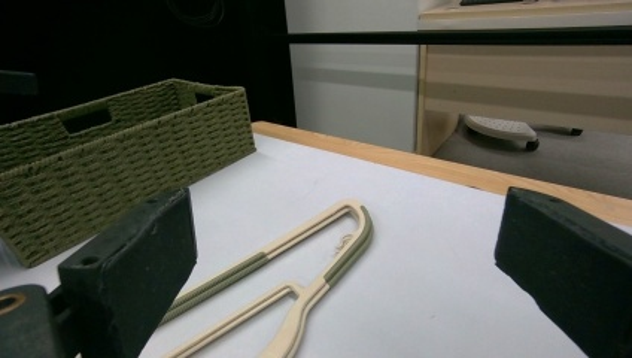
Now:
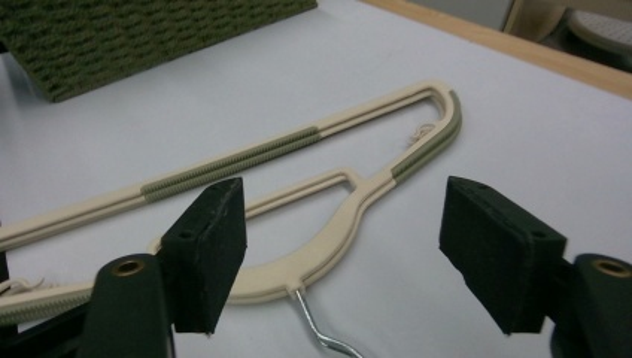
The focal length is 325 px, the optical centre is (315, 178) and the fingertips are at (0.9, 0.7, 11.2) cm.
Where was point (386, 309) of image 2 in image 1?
out of view
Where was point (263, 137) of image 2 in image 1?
[221, 268]
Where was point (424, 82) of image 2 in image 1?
[341, 202]
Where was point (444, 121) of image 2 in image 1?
[359, 230]
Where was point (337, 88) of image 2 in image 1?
[277, 216]
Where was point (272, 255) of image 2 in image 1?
out of view
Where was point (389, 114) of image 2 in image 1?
[320, 230]
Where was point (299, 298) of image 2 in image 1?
out of view
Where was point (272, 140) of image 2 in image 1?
[229, 269]
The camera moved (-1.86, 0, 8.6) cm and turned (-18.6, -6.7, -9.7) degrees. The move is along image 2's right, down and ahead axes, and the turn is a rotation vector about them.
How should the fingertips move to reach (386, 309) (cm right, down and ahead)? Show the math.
Match in image 1: out of view, so can't triangulate
Depth ≈ 18.8 cm
Right of the camera = (x − centre x) × depth ÷ focal length = (386 − 315) × 18.8 ÷ 325 = 4.1 cm
Down from the camera = (y − centre y) × depth ÷ focal length = (309 − 178) × 18.8 ÷ 325 = 7.6 cm
Offset = (right, down, depth) − fingertips = (4.1, 7.6, 18.8) − (0.9, 0.7, 11.2) = (3.2, 6.9, 7.6) cm
Between the fingers? no
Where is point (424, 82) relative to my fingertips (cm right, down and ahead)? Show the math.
Match in image 1: (341, 202)
Lens distortion: small
Without the rotation = (341, 202) rotated by (18.6, 6.7, 9.7) degrees = (386, 102)
Shift in x = 386 − 424 = -38 px
Pixels from centre = 386 − 315 = 71 px
Depth = (focal length × move right − pixels from centre × move ahead) ÷ shift = (325 × (-1.86) − 71 × 8.6) ÷ (-38) = (-604.5 − 610.6) ÷ (-38) = -1215.1 ÷ (-38) = 32.0 cm
Right of the camera = (x − centre x) × depth ÷ focal length = (424 − 315) × 32.0 ÷ 325 = 10.7 cm
Down from the camera = (y − centre y) × depth ÷ focal length = (82 − 178) × 32.0 ÷ 325 = -9.5 cm
Offset = (right, down, depth) − fingertips = (10.7, -9.5, 32.0) − (0.9, 0.7, 11.2) = (9.8, -10.2, 20.8) cm
Between the fingers? no
